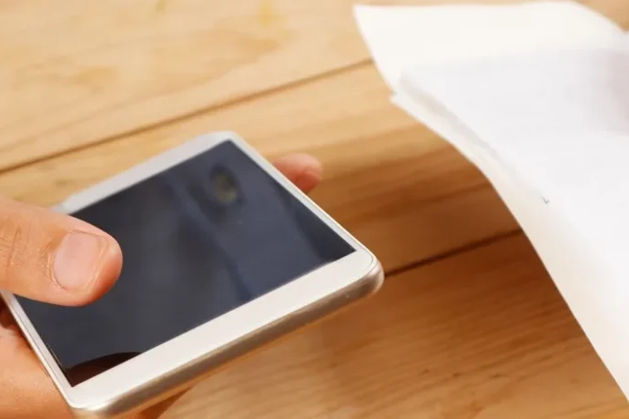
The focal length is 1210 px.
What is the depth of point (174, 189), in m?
0.301
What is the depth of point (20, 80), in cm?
36.7
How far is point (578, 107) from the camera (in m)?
0.295
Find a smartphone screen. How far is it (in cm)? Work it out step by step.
Position in the image: (185, 257)
Opposite edges: (45, 340), (294, 197)
Size in pixels = √((294 − 45)² + (340 − 197)²) = 287 px
Physical size ≈ 6.6 cm
Distance from the camera = focal length × physical size ÷ size in pixels = 1210 × 6.6 ÷ 287 = 27.8 cm
